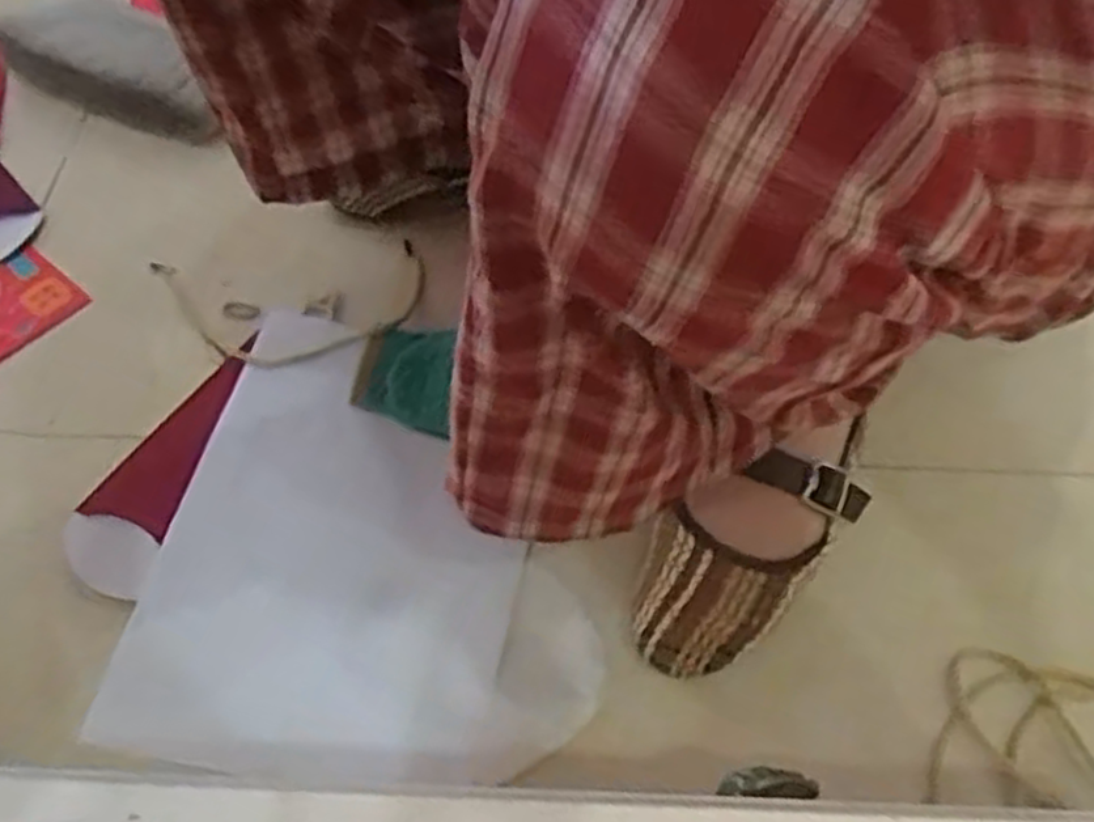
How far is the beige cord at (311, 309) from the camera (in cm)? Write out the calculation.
Endpoints: (167, 287), (423, 268)
Real span: about 17.7 cm
Span in pixels = sqrt((423 - 167)^2 + (287 - 268)^2) = 257 px
Focal length: about 960 px
Distance = focal length * real span / span in pixels = 960 * 17.7 / 257 = 66.1 cm
